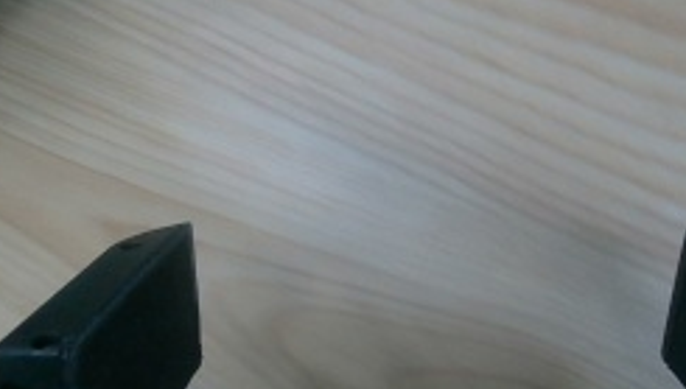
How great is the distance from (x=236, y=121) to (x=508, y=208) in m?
0.07

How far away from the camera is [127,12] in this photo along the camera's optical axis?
183 millimetres

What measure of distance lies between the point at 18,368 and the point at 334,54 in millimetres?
121

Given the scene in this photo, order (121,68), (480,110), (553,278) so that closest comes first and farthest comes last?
(553,278), (480,110), (121,68)

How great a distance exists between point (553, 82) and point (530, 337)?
67mm

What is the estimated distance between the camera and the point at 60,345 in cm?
6.3

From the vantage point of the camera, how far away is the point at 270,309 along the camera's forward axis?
5.32 inches

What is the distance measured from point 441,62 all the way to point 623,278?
0.07 meters

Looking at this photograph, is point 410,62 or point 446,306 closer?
point 446,306

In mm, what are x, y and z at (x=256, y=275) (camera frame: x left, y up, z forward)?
(20, -19, 139)

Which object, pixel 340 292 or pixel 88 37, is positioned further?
pixel 88 37

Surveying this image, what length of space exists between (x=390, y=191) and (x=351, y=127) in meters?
0.02

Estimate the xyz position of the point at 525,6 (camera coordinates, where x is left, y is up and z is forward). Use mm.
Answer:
(-50, 51, 166)

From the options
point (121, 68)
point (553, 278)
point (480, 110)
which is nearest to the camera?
point (553, 278)

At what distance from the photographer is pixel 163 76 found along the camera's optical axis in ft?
0.56

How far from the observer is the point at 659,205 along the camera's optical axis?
13.5 cm

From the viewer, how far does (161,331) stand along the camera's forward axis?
0.08 meters

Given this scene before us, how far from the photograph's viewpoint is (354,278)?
0.14 meters

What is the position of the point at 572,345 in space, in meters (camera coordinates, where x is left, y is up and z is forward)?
(-0.048, -0.032, 0.123)

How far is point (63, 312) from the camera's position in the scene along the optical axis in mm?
70

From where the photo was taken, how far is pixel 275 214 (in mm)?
146

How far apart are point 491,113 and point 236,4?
0.08 meters

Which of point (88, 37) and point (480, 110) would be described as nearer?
point (480, 110)
